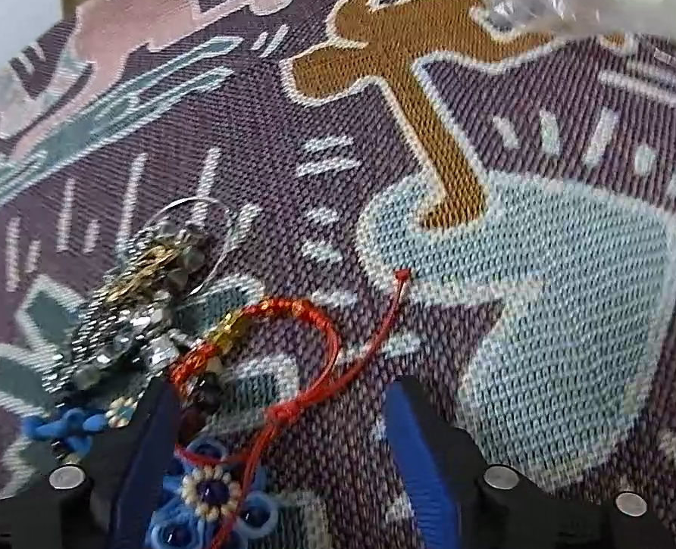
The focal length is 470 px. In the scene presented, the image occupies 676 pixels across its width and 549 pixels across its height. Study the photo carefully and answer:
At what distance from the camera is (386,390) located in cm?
12.1

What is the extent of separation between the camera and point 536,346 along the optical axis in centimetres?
12.5

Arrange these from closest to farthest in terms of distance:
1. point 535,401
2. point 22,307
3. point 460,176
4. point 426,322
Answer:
point 535,401
point 426,322
point 460,176
point 22,307

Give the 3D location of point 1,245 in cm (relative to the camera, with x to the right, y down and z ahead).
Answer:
(-19.7, -1.7, 22.4)

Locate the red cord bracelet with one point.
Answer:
(272,354)

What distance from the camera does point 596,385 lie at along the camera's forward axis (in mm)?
114

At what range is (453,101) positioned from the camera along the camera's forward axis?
0.180 metres

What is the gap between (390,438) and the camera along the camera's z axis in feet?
0.376

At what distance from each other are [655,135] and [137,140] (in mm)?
249

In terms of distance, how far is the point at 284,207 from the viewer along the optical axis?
0.176 metres

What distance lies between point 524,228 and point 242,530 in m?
0.124

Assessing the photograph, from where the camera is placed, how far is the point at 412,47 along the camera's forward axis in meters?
0.206

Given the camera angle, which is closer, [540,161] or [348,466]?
[348,466]

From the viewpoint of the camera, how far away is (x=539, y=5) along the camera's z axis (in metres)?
0.163

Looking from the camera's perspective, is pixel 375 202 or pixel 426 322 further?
pixel 375 202

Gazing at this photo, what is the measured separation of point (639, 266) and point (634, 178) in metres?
0.037

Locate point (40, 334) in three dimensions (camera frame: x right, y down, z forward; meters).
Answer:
(-0.133, 0.028, 0.178)

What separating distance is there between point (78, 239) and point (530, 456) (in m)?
0.211
